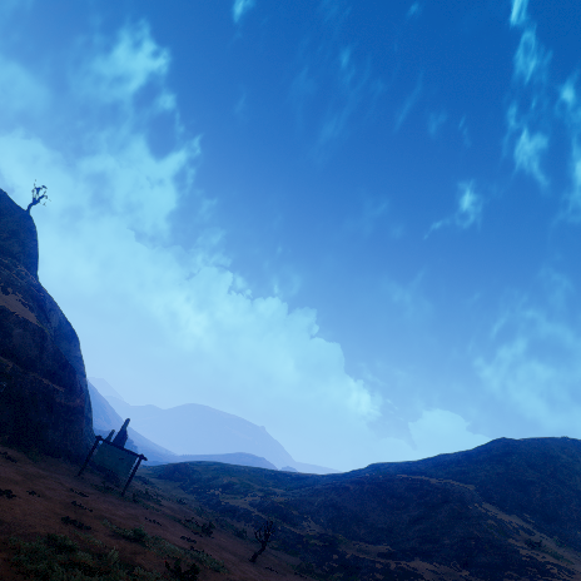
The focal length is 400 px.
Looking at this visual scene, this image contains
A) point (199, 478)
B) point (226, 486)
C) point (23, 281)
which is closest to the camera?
point (23, 281)

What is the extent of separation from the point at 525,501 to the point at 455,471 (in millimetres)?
8535

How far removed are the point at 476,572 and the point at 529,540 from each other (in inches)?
301

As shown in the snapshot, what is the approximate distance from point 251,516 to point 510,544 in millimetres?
19017

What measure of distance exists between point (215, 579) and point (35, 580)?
6.56 m

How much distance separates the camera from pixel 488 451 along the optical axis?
4785cm

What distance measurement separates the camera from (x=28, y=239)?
43.1m

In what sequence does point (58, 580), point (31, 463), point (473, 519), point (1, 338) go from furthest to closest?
point (473, 519), point (1, 338), point (31, 463), point (58, 580)

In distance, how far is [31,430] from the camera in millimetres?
19948

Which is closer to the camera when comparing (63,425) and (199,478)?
(63,425)

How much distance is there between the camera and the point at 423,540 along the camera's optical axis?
28285 millimetres

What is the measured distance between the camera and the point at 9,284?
31.1m

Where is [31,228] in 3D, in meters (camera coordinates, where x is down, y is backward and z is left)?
(-6.79, -44.40, 29.37)

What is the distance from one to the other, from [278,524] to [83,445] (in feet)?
53.1

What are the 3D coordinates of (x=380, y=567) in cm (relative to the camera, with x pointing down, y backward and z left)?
(1679, -2295, -533)

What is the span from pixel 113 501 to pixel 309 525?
20.7 meters

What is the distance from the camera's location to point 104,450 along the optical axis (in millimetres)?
20349

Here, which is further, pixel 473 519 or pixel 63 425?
pixel 473 519

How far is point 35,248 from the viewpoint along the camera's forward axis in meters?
44.7

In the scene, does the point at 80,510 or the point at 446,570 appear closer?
the point at 80,510

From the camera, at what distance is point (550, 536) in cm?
3167

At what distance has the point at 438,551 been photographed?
85.0ft

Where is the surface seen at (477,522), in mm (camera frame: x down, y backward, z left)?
(17668, -29552, -14021)
